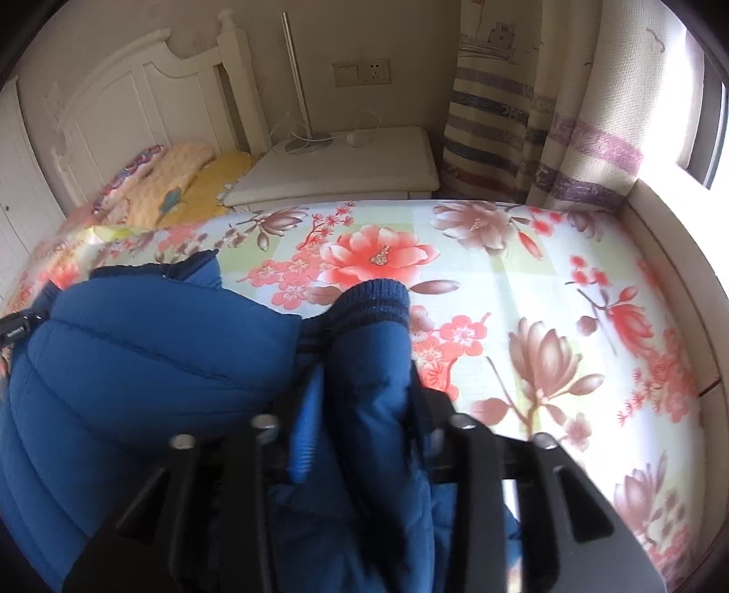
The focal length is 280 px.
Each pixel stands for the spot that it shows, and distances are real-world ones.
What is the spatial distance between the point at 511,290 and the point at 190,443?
0.197 meters

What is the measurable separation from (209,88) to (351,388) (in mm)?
1059

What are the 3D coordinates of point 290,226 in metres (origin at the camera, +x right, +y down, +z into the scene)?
(-0.068, -0.067, 0.247)

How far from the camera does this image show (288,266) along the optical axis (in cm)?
21.4

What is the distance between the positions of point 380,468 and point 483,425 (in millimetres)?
38

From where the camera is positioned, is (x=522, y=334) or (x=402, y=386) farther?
(x=522, y=334)

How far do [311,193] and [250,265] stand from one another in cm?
43.2

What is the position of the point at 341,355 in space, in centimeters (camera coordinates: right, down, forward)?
(-0.9, 2.2, 11.4)

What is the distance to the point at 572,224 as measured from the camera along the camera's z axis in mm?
215

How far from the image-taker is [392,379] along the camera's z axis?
99mm

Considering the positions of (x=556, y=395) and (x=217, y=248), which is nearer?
(x=556, y=395)

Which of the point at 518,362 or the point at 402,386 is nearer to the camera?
the point at 402,386

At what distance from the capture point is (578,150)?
6.87 inches

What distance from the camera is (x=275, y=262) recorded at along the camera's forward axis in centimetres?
21.8

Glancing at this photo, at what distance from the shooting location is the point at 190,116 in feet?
2.361

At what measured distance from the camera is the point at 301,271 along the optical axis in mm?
208

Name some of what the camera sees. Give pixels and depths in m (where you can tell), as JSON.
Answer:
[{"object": "floral bedspread", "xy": [524, 292], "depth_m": 0.176}, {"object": "blue quilted jacket", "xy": [137, 356]}, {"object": "striped curtain", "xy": [524, 128]}, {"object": "white nightstand", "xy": [346, 164], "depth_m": 0.628}]

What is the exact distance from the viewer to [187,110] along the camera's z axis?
0.700 meters
